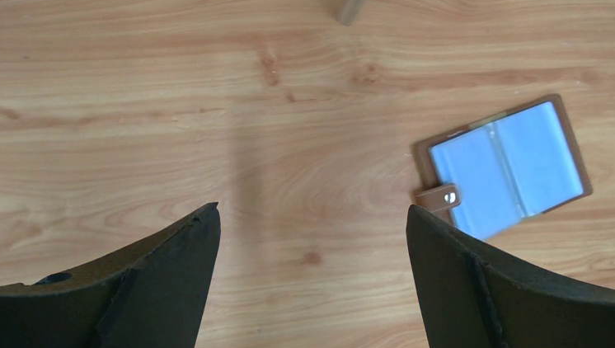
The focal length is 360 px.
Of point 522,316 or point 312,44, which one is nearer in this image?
point 522,316

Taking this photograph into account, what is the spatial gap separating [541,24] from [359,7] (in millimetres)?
195

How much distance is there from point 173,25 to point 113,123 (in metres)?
0.096

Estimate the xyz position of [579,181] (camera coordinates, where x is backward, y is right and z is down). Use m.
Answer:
(-0.331, 0.260, 0.008)

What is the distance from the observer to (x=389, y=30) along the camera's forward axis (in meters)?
0.322

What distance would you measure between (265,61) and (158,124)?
0.104 m

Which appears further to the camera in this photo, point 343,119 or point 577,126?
point 577,126

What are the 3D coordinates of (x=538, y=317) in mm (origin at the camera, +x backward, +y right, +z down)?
(-61, 40, 25)

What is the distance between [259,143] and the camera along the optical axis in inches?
12.12

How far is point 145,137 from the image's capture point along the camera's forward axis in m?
0.298

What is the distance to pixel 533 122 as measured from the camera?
32.7 cm

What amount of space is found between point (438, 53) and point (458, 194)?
13.2 cm

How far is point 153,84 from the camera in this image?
29.9cm

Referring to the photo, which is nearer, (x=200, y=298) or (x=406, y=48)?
(x=200, y=298)

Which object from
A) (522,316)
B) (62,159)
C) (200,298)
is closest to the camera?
(522,316)

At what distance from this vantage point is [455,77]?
328mm

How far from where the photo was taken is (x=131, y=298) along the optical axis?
0.253 ft

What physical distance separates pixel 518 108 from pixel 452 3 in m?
0.118

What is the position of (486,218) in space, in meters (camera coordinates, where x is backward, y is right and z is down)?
(-0.317, 0.162, 0.041)

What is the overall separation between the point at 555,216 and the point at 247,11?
34.6 centimetres

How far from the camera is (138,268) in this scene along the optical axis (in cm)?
8.2

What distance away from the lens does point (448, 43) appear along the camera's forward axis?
0.328 metres

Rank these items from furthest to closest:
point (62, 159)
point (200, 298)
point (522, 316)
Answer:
point (62, 159)
point (200, 298)
point (522, 316)
